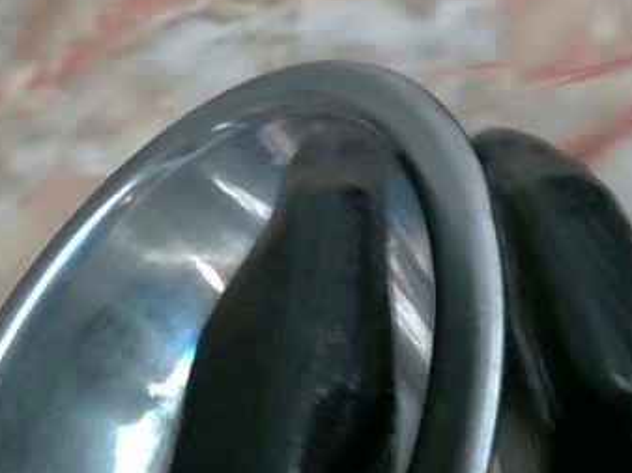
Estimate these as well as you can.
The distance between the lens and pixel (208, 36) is 26.6 centimetres.
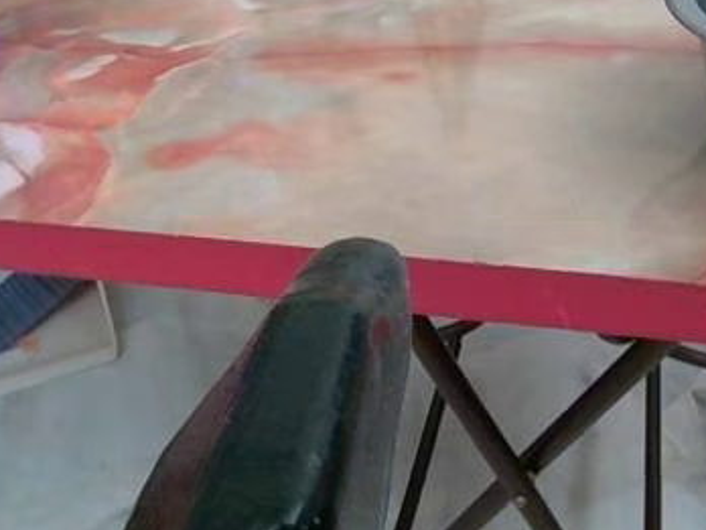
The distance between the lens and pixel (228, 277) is 22.5 centimetres.
